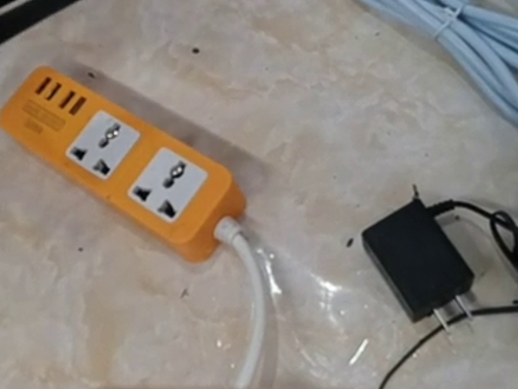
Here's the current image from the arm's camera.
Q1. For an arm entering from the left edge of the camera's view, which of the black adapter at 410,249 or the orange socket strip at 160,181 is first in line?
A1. The orange socket strip

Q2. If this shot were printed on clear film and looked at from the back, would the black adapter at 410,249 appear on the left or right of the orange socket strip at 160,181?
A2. Left

